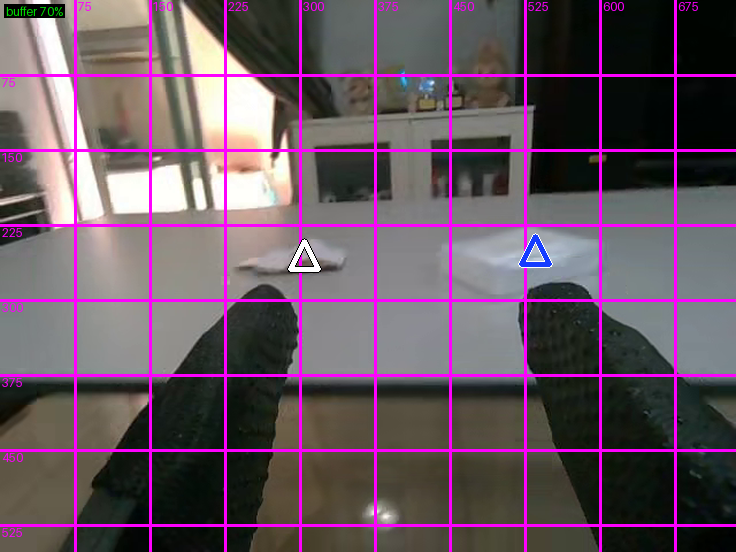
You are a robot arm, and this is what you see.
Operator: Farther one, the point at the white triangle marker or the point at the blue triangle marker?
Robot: The point at the white triangle marker
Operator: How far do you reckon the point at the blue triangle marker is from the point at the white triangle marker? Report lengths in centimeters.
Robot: 25.9cm
